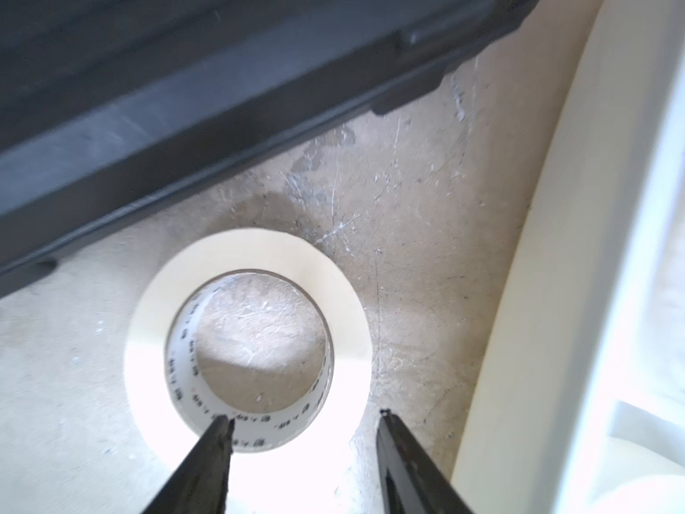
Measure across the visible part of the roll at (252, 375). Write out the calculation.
Physical span ≈ 11.5 cm
Opposite edges: (127, 339), (364, 407)
Span in the image = √((364 - 127)² + (407 - 339)²) = 247 px
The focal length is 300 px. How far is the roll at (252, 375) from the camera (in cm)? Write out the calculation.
Depth = focal length · physical span / span in the image = 300 · 11.5 / 247 = 14.0 cm
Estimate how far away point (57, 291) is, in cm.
17.6
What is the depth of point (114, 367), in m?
0.175
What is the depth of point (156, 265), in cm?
17.7
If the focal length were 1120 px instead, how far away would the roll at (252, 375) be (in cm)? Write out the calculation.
Depth = focal length · physical span / span in the image = 1120 · 11.5 / 247 = 52.1 cm
